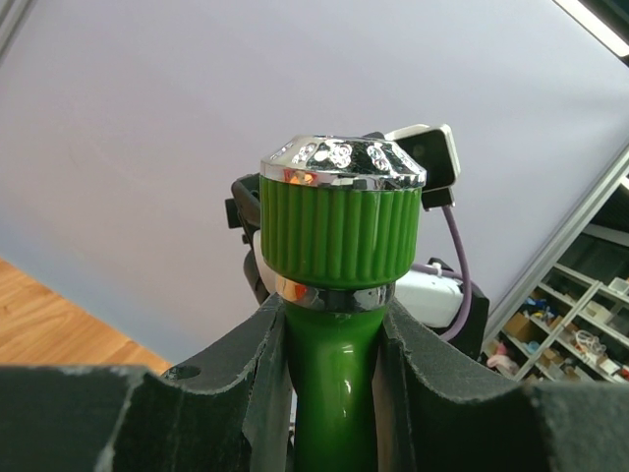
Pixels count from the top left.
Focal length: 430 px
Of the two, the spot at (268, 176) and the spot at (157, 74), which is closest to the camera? It's the spot at (268, 176).
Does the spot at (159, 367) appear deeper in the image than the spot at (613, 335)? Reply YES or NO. NO.
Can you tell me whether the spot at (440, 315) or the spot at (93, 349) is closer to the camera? The spot at (440, 315) is nearer the lens.
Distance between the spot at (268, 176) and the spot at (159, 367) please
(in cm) Somewhere around 77 centimeters.
